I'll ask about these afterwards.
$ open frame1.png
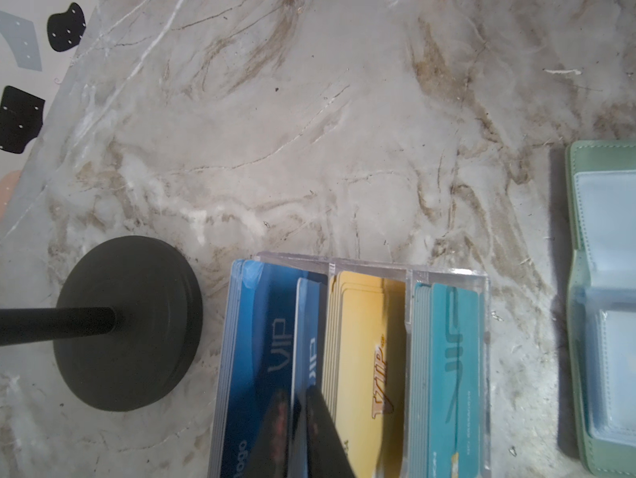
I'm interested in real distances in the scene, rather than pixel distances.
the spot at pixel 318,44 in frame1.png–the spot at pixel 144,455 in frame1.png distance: 299 mm.
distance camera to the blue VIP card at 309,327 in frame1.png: 110 mm.
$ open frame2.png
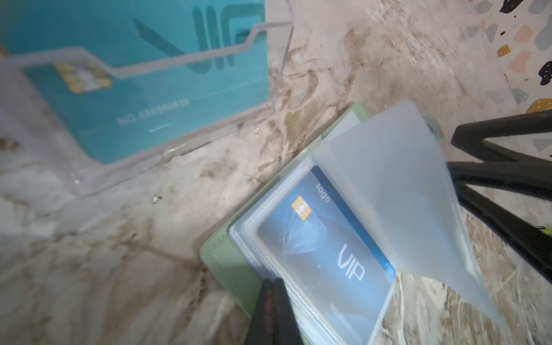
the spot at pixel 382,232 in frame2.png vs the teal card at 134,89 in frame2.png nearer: The teal card at 134,89 in frame2.png.
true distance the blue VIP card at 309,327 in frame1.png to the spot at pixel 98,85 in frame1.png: 285 mm.
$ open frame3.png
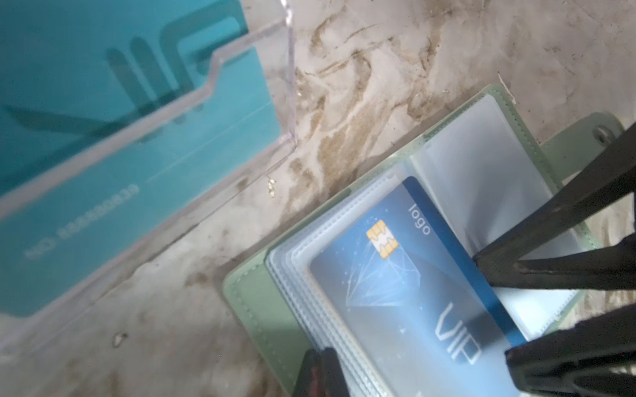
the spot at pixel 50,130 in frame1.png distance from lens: 233 mm.
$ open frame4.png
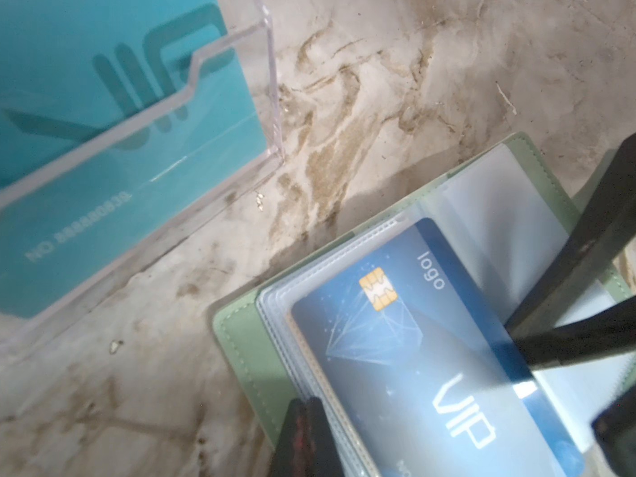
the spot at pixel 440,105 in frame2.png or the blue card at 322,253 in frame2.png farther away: The spot at pixel 440,105 in frame2.png.
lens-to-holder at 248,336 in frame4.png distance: 98 mm.
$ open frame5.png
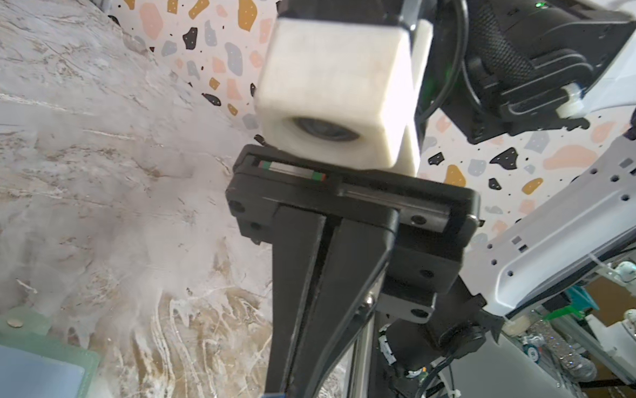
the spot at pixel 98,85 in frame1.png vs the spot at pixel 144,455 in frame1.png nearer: The spot at pixel 144,455 in frame1.png.
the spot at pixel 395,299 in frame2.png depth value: 139 mm.
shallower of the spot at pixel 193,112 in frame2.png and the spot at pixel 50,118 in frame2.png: The spot at pixel 50,118 in frame2.png.
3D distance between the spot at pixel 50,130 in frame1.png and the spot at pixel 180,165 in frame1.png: 148 mm.
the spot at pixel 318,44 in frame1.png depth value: 208 mm.
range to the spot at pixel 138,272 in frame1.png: 176 mm.
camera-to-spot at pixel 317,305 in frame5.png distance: 132 mm.
